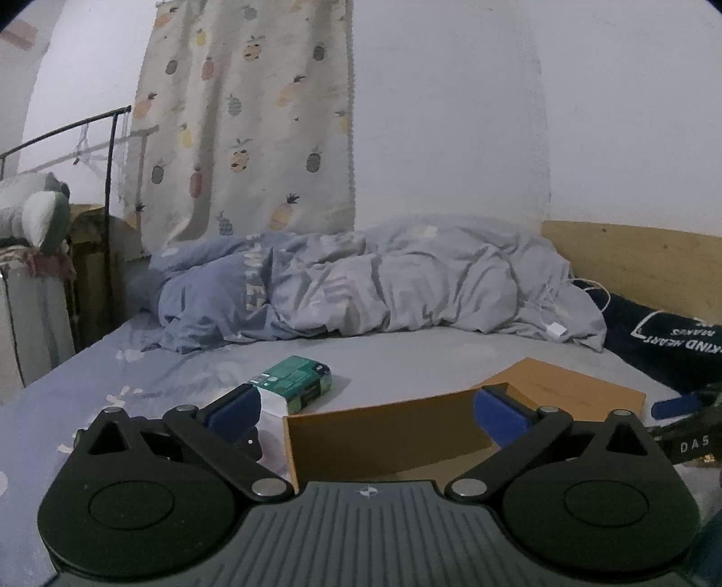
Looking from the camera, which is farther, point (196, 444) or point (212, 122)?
point (212, 122)

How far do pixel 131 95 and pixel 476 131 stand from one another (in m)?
1.713

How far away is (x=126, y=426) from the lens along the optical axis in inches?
2.84

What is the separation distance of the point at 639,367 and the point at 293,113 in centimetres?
155.0

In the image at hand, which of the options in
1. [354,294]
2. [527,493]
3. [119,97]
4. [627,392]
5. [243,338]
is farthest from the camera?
[119,97]

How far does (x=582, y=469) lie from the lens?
5.9 centimetres

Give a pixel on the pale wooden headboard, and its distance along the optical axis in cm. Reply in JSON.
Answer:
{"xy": [632, 261], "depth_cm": 97.3}

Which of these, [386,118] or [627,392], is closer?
[627,392]

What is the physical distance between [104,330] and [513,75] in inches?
90.39

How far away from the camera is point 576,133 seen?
1.219 meters

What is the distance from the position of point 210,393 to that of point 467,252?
910mm

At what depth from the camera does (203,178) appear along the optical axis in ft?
4.089

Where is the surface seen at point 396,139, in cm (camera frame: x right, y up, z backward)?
(10.8, 75.1, -135.8)

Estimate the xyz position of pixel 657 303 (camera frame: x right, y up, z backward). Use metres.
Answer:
(0.989, 0.023, -0.858)

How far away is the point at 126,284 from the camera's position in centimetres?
122.2

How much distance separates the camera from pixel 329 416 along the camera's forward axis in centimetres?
33.2

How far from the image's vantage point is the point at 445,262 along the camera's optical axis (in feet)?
3.574

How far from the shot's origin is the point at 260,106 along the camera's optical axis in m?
1.227
